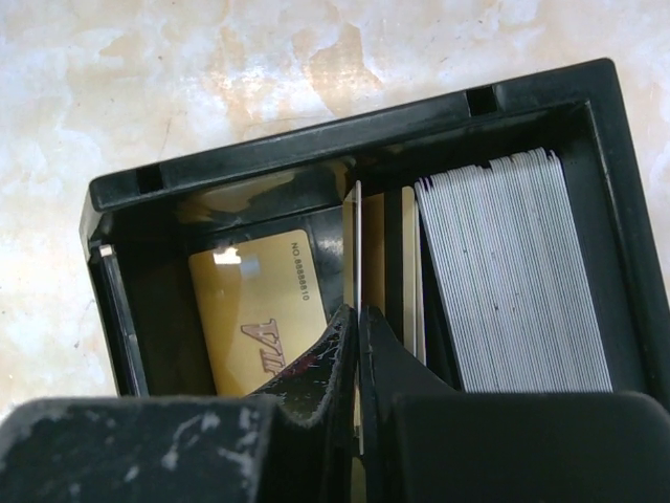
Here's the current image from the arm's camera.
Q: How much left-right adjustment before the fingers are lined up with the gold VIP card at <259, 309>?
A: Left 5 centimeters
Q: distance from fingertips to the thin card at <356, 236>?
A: Around 3 centimeters
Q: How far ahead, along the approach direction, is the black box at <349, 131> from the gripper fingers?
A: Around 2 centimeters
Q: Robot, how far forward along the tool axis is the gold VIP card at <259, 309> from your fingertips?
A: Around 3 centimeters
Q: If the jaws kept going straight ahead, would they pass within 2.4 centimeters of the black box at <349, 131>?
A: No
